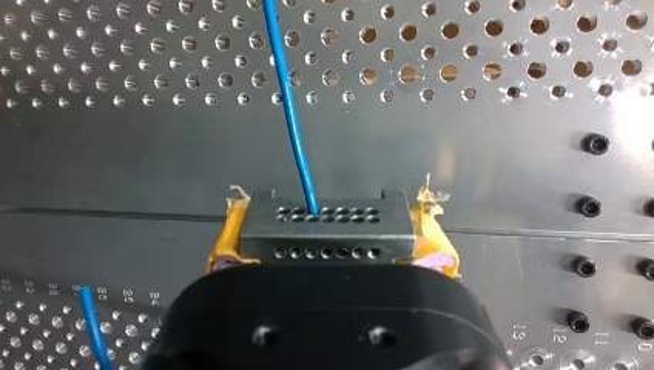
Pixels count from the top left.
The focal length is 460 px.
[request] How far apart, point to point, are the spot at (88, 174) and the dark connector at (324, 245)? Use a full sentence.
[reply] As the crow flies, the spot at (88, 174) to the dark connector at (324, 245) is 0.237 metres.
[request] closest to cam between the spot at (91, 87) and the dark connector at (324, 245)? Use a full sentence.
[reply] Comparing how far the spot at (91, 87) and the dark connector at (324, 245) are from the camera, the nearer is the dark connector at (324, 245).
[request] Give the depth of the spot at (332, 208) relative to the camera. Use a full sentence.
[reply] The camera depth at the spot at (332, 208) is 0.120 metres.
